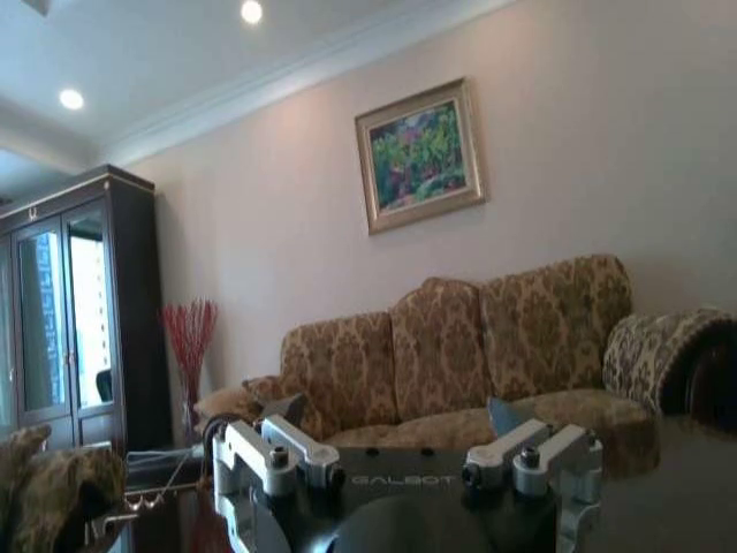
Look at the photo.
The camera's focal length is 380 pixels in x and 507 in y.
Based on this photo, what's the distance between the surface at column 592, row 199 and the surface at column 334, row 430?
A) 3.67 meters B) 0.49 meters C) 0.95 meters D) 1.87 meters
Answer: D) 1.87 meters
Estimate how far from the lens the surface at column 386, row 360 is.
A) 0.55 meters B) 4.49 meters C) 2.24 meters D) 1.11 meters
Answer: C) 2.24 meters
I need to know which of the surface at column 334, row 430 and the surface at column 323, row 156 is farther from the camera.
A) the surface at column 334, row 430 B) the surface at column 323, row 156
Answer: B) the surface at column 323, row 156
Please report the distance between the lens and the surface at column 592, row 199.
A) 2.28 meters B) 1.04 meters
Answer: A) 2.28 meters
Are the camera and the surface at column 697, row 163 separated by more than 3.7 meters?
A) Yes B) No
Answer: B) No
How far from the camera would you say the surface at column 466, row 307 is?
A) 1.22 meters B) 2.17 meters
Answer: B) 2.17 meters
how far away is the surface at column 599, row 298 from the camera in this shot
A) 1.00 meters B) 1.94 meters
Answer: B) 1.94 meters
